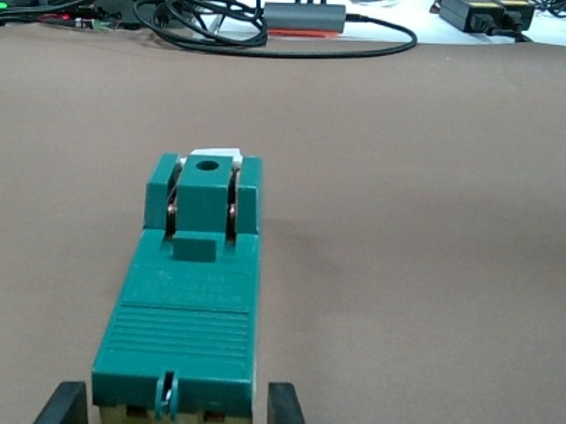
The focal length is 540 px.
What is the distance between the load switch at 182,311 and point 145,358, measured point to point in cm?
About 2 centimetres

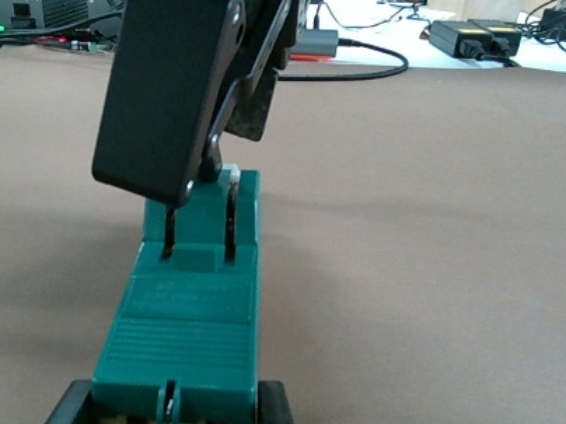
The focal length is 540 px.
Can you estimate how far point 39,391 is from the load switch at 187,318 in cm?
About 6 centimetres

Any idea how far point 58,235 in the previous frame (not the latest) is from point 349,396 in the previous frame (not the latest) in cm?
About 15 centimetres

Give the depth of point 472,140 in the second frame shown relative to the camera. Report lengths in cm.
About 41 centimetres

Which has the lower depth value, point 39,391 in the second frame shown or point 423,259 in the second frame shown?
Point 39,391 in the second frame shown

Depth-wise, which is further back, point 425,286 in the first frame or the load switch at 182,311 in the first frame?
Point 425,286 in the first frame

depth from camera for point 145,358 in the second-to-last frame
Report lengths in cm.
About 14 centimetres

